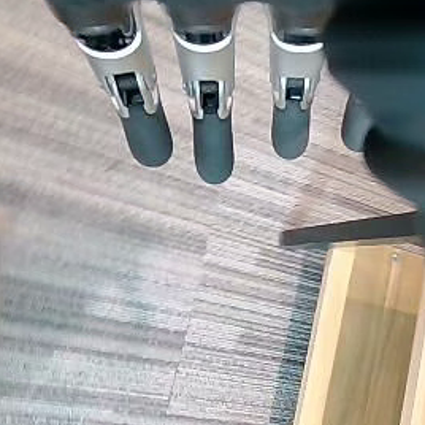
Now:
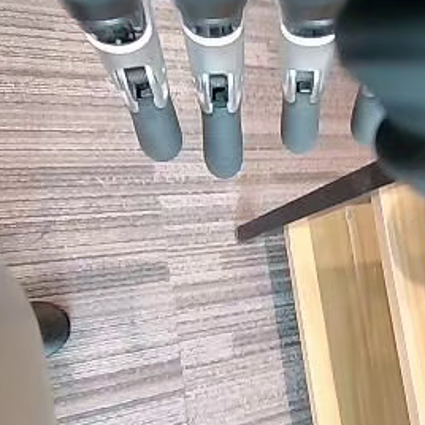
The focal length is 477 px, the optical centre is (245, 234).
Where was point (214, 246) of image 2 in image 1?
[256, 240]
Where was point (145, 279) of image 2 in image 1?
[182, 246]
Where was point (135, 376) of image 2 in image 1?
[139, 333]
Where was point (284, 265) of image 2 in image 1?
[315, 284]
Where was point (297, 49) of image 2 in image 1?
moved
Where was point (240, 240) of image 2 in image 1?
[282, 243]
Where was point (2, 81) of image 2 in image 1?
hidden
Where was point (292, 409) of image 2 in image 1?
out of view
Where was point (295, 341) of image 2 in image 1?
[298, 361]
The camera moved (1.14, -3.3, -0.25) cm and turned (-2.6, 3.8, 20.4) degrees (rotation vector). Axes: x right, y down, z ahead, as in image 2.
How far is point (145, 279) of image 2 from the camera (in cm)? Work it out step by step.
Match in image 1: (182, 246)
Lens distortion: small
Corrected for the turn = (182, 246) rotated by (2.6, -3.8, -20.4) degrees = (155, 252)
Parallax in y = 252 − 279 = -27 px
Pixels from centre = 252 − 234 = 18 px
Depth = (focal length × move down − pixels from centre × move ahead) / parallax = (477 × (-3.3) − 18 × (-0.25)) / (-27) = (-1574.1 − (-4.5)) / (-27) = -1569.6 / (-27) = 58.1 cm
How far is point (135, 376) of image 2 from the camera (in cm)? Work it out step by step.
Match in image 1: (139, 333)
Lens distortion: small
Corrected for the turn = (139, 333) rotated by (2.6, -3.8, -20.4) degrees = (145, 349)
Parallax in y = 349 − 376 = -27 px
Pixels from centre = 349 − 234 = 115 px
Depth = (focal length × move down − pixels from centre × move ahead) / parallax = (477 × (-3.3) − 115 × (-0.25)) / (-27) = (-1574.1 − (-28.75)) / (-27) = -1545.35 / (-27) = 57.2 cm
